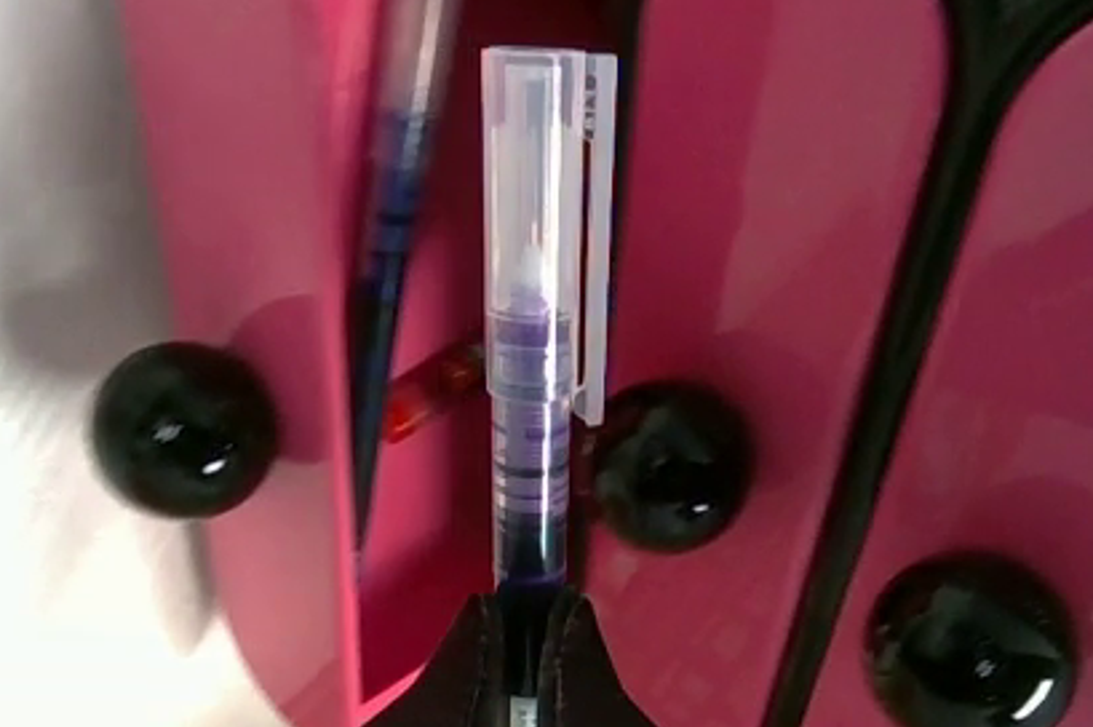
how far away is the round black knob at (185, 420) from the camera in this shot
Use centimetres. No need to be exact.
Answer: 17 centimetres
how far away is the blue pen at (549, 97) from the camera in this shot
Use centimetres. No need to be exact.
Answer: 11 centimetres
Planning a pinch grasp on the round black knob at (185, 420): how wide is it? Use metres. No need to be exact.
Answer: 0.03 metres
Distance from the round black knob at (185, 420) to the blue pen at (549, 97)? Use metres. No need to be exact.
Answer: 0.09 metres
